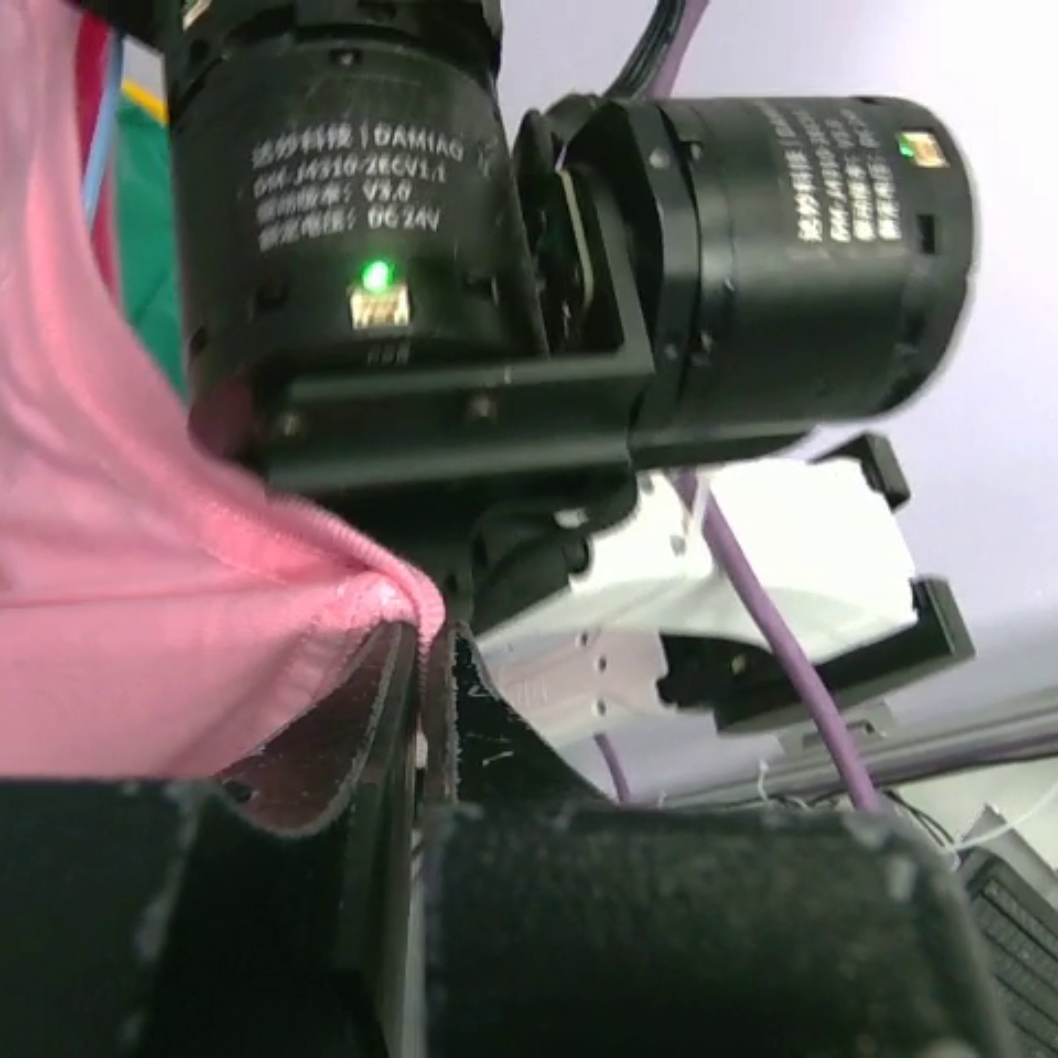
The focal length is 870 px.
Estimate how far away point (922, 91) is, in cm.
54.2
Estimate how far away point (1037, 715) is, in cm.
68.2
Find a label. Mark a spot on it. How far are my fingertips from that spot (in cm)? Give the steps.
Where the fingertips would meet: pixel (432, 637), depth ≈ 14.9 cm
Label: pixel (333, 177), depth ≈ 11.4 cm
Ahead = object depth - fingertip depth = 11.4 - 14.9 = -3.5 cm
Right of the fingertips ≈ -1.2 cm
Down from the fingertips ≈ -6.5 cm
Total distance = √(ahead² + right² + down²) = √((-3.5)² + (-1.2)² + (-6.5)²) = 7.5 cm
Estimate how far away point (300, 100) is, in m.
0.117
